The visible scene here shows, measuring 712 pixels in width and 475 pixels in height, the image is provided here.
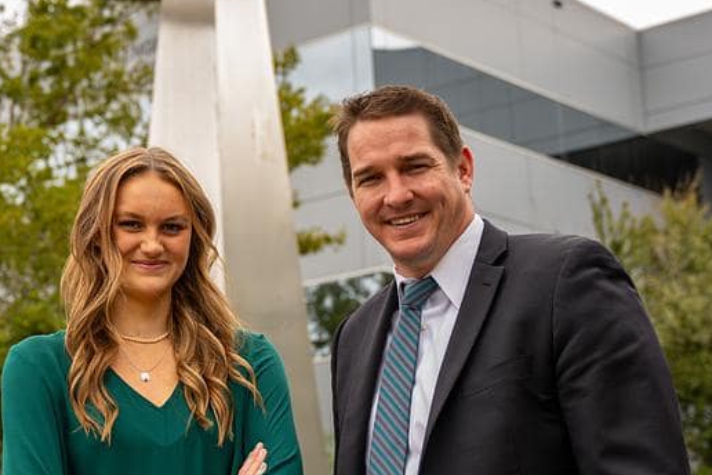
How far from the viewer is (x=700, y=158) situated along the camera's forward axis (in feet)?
117

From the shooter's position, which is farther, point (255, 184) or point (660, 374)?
point (255, 184)

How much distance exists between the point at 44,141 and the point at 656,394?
42.6 ft

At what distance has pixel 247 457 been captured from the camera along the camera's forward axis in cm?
281

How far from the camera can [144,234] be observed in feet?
9.36

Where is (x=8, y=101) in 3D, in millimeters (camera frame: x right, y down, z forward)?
(-4255, -1673, 17548)

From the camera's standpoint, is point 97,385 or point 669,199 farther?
point 669,199

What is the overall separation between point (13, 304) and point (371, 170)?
1142cm

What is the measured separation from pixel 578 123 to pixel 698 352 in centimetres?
1112

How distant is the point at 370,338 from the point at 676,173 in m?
33.2

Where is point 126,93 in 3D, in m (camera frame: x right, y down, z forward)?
(-2.67, -1.68, 16.75)

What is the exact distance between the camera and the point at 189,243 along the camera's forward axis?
2933 millimetres

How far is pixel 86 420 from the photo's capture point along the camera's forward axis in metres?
2.71

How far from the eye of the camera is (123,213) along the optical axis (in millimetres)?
2858

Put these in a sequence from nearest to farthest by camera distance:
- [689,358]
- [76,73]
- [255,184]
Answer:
[255,184] → [76,73] → [689,358]

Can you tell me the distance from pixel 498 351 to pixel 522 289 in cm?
13

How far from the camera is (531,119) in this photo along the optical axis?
99.3ft

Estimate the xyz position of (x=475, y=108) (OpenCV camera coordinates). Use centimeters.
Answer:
(231, -252, 2879)

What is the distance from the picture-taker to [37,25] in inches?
607

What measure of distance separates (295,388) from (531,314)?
472 centimetres

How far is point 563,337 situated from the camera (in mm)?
2611

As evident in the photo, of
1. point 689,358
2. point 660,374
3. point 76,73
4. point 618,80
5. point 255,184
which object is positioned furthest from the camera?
point 618,80

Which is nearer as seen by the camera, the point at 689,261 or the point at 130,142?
the point at 130,142
